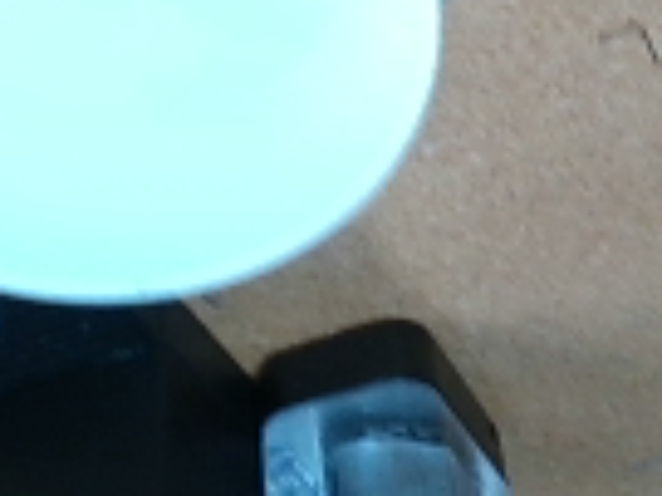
[request] How much farther away does point (x=453, y=223) sit than point (x=595, y=12), in inches?
[reply] Approximately 2.9 inches.
[request] How much farther away does point (x=654, y=459) sit than point (x=159, y=105), in inches?
[reply] Approximately 20.5 inches.
[request] Tell me how far into the scene point (x=659, y=297) sits, measured from the camera. [inches]
[reply] Approximately 24.2 inches.
[request] Find the distance between point (x=115, y=478) and the camera. [inches]
[reply] Approximately 21.1 inches.
[request] distance from camera to point (x=90, y=473), in inches?
[reply] Approximately 21.3 inches.
